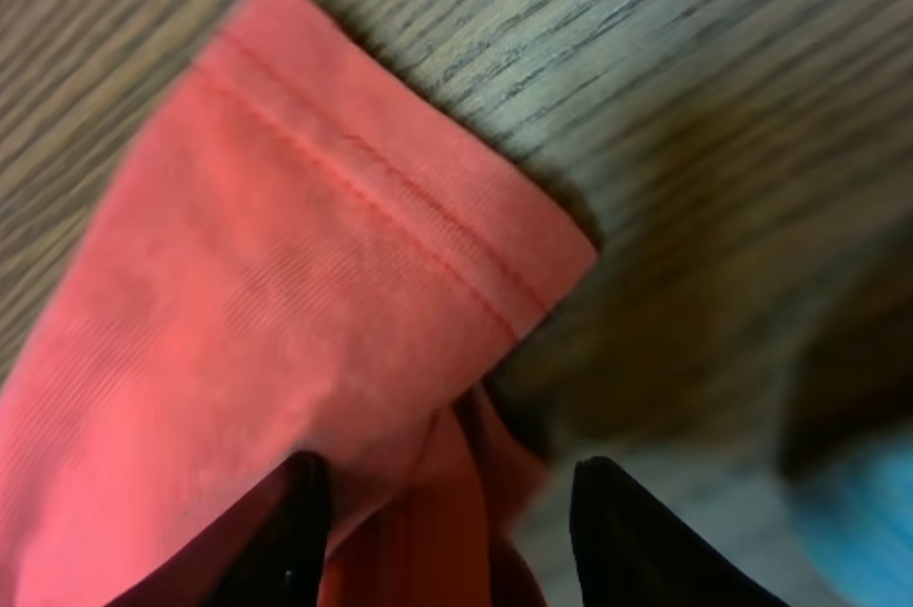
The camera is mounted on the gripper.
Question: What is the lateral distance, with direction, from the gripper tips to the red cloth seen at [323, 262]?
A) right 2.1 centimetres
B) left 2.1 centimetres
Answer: B) left 2.1 centimetres

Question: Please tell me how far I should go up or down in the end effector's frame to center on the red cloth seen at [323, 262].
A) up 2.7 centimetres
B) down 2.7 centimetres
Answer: A) up 2.7 centimetres

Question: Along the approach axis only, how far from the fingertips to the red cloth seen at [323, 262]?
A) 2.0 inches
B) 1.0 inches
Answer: B) 1.0 inches

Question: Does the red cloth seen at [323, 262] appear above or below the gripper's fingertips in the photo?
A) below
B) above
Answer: B) above

